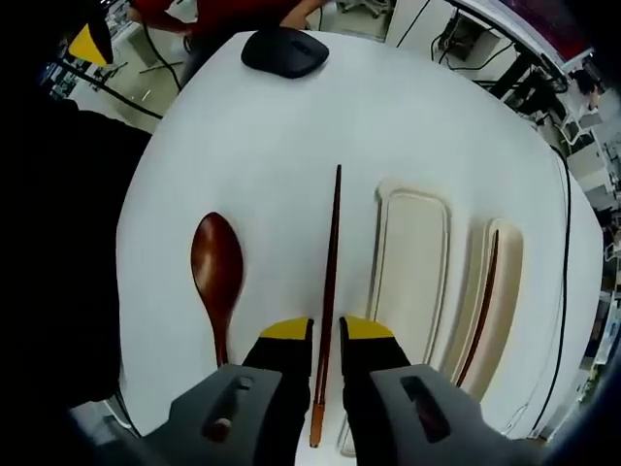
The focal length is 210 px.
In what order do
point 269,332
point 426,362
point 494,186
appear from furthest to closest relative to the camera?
point 494,186 → point 426,362 → point 269,332

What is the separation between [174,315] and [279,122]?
174 mm

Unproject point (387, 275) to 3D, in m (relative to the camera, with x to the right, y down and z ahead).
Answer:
(0.043, 0.031, 0.126)

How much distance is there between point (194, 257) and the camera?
113 millimetres

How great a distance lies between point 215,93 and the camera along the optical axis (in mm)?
153

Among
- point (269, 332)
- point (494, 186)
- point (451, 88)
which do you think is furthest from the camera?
point (451, 88)

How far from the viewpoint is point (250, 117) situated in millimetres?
147

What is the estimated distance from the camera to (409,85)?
15.8cm

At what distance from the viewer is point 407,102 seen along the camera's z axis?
15.3 cm

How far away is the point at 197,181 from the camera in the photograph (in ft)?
0.448

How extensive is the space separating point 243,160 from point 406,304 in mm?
154

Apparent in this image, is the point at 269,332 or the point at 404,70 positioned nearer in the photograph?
the point at 269,332

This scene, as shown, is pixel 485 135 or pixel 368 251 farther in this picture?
pixel 485 135

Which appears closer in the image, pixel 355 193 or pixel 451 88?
pixel 355 193

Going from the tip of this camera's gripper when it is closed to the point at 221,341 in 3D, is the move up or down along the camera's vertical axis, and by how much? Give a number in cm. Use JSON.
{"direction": "down", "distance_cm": 2.2}

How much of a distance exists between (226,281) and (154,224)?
9.1cm

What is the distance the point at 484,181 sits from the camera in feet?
0.463

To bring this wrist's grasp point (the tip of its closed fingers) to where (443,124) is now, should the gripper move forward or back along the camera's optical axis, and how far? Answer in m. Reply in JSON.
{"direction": "forward", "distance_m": 0.022}

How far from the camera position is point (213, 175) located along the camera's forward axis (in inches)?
5.41

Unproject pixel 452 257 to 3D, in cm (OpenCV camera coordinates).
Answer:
(9.7, 2.3, 12.8)

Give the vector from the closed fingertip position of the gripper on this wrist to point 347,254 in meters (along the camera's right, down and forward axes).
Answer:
(0.005, -0.038, 0.002)

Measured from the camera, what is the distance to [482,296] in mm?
107

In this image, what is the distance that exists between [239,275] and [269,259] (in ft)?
0.073

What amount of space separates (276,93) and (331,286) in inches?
6.50

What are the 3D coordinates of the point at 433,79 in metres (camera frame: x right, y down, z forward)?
(0.127, -0.169, 0.162)

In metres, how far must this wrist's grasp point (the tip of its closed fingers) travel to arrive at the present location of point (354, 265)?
0.032

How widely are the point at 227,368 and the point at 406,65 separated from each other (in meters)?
0.289
